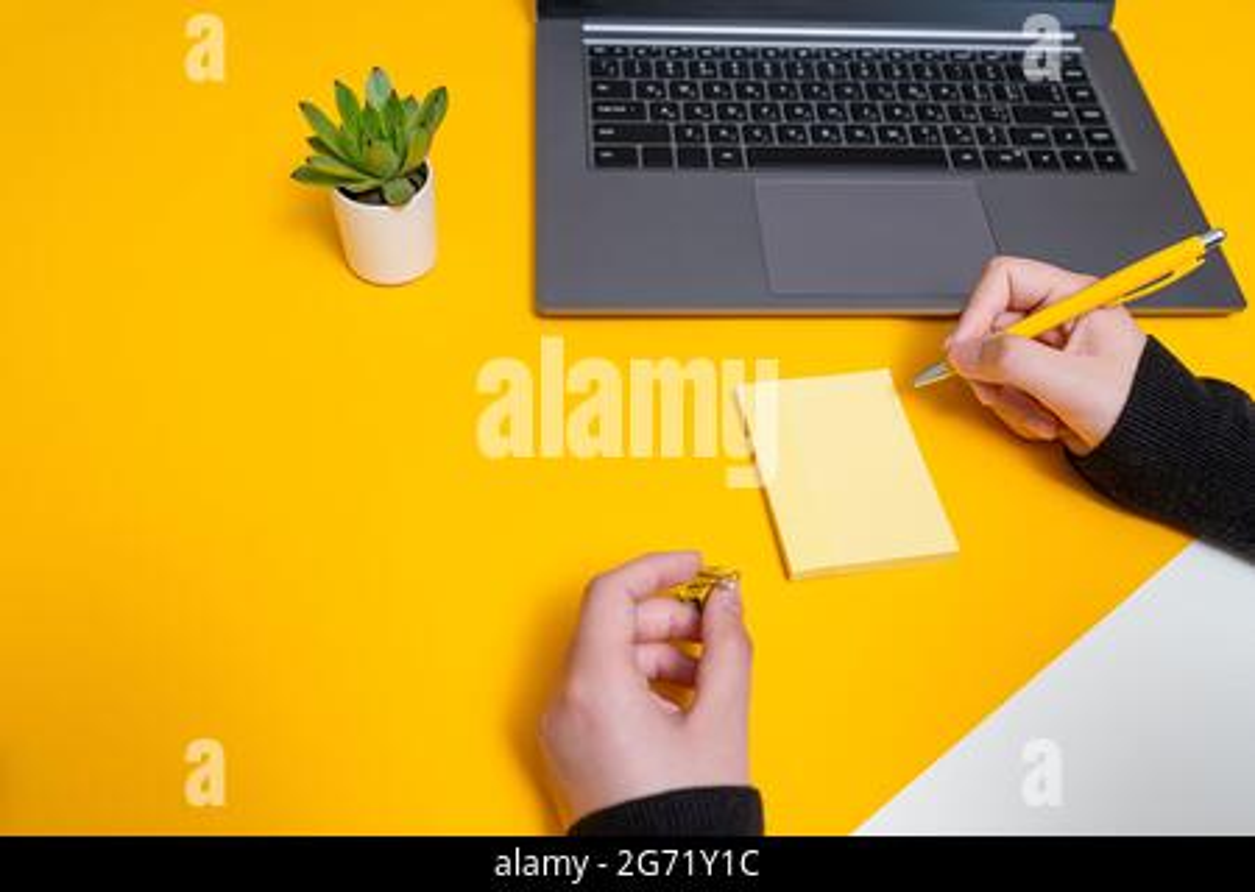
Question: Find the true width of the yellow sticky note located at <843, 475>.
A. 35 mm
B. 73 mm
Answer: B.

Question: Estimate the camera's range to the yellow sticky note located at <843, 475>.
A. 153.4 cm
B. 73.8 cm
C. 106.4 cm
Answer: B.

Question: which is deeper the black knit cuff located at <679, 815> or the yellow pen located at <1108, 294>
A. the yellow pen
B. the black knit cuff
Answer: A.

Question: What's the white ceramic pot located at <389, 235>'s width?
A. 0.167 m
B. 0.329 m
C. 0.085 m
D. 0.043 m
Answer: D.

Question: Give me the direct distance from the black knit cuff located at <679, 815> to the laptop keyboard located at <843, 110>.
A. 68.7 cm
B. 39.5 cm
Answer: B.

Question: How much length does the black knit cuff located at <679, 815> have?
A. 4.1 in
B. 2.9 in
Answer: B.

